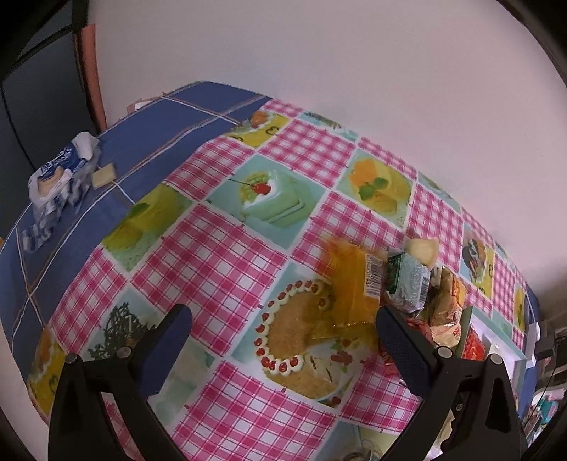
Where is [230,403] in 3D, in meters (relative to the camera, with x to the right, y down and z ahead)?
(-0.045, 0.137, 0.147)

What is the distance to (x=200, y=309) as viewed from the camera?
18.3 cm

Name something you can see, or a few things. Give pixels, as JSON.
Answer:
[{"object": "blue-and-white tissue pack", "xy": [59, 177]}]

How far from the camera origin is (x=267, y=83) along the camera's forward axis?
374mm

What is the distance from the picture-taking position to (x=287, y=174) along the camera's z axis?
283 mm

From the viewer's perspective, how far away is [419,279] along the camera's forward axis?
8.20 inches

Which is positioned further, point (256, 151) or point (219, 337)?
point (256, 151)

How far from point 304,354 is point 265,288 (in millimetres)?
73

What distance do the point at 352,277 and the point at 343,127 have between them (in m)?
0.307

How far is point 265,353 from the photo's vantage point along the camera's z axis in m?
0.175

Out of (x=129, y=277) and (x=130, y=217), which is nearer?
(x=129, y=277)

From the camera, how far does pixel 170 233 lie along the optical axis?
21.3cm

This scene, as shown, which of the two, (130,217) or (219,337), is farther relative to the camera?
(130,217)

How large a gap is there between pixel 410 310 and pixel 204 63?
66.0 centimetres

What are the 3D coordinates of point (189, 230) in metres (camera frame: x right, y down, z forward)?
(-0.100, -0.014, 0.219)

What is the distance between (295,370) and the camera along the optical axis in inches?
6.75

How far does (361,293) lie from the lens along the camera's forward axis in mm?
173

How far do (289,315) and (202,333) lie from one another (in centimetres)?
8.2
